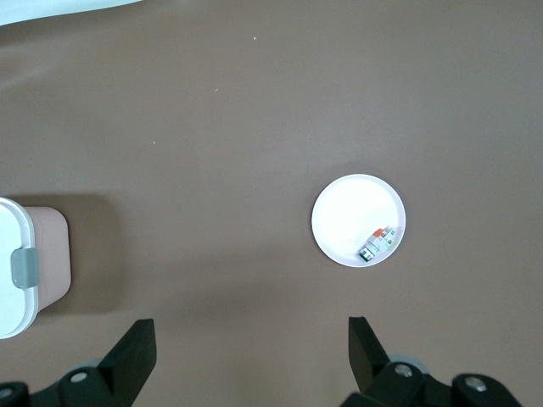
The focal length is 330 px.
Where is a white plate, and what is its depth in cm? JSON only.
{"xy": [359, 203], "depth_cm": 65.8}
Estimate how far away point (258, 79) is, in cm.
66.3
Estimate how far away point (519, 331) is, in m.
0.661
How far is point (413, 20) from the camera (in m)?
0.647
